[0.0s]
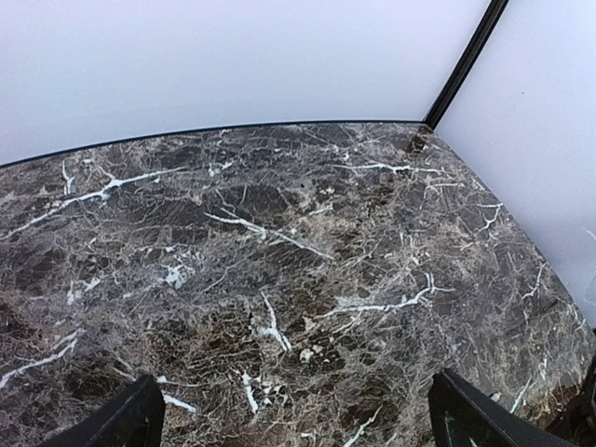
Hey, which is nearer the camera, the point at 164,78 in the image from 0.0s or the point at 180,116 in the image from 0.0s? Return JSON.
{"answer": "point at 164,78 in the image from 0.0s"}
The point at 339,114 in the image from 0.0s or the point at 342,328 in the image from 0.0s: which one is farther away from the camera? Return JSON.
{"answer": "point at 339,114 in the image from 0.0s"}
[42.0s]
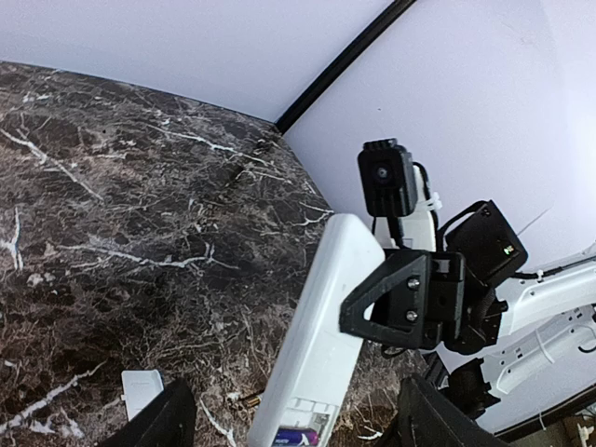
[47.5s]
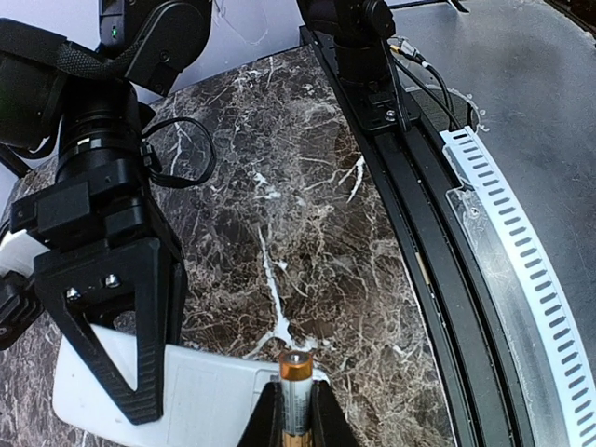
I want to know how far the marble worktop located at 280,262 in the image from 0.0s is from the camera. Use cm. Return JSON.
{"answer_cm": 37.3}
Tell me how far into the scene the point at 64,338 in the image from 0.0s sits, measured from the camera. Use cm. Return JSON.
{"answer_cm": 24.2}
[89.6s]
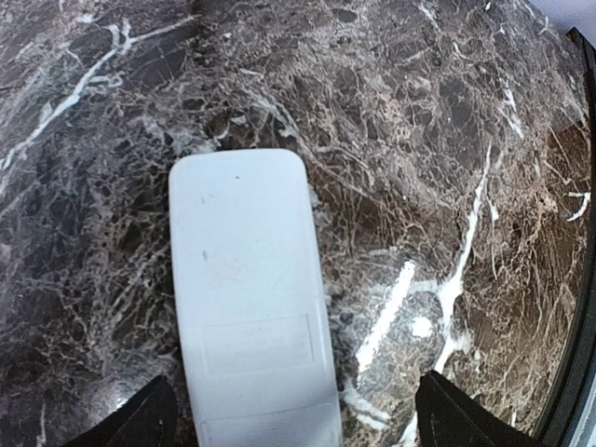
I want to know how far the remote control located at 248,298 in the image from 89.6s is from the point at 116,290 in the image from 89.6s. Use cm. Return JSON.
{"answer_cm": 5.8}
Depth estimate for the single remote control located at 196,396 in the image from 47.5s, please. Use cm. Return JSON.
{"answer_cm": 11.9}
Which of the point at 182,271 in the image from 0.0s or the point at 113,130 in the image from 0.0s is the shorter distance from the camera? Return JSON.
{"answer": "point at 182,271 in the image from 0.0s"}
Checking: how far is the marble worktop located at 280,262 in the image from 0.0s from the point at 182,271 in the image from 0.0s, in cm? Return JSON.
{"answer_cm": 11.3}
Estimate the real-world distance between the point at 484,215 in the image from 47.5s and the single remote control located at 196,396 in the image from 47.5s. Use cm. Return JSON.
{"answer_cm": 26.1}
